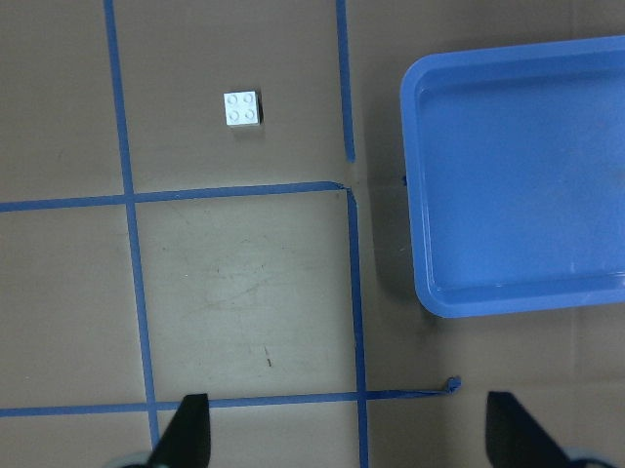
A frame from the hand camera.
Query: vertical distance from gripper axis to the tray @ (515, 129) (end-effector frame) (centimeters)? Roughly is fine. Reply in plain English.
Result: 14 cm up.
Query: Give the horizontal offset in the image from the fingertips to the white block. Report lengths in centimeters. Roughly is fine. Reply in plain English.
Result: Probably 9 cm left.
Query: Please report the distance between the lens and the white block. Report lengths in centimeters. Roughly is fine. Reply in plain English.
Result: 46 cm or so.
